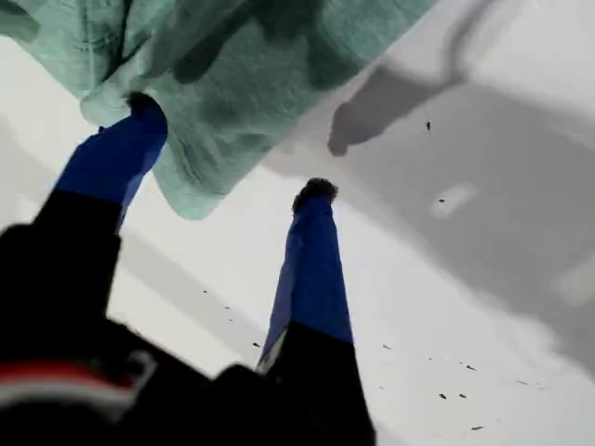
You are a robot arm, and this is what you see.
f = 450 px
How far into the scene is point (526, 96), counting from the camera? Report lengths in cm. about 10.8 centimetres
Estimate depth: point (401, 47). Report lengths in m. about 0.111 metres
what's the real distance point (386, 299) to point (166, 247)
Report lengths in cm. about 9.4 centimetres
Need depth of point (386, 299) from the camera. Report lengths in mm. about 168 millimetres
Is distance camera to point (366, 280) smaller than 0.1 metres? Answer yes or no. no
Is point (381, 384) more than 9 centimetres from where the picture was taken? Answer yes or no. yes
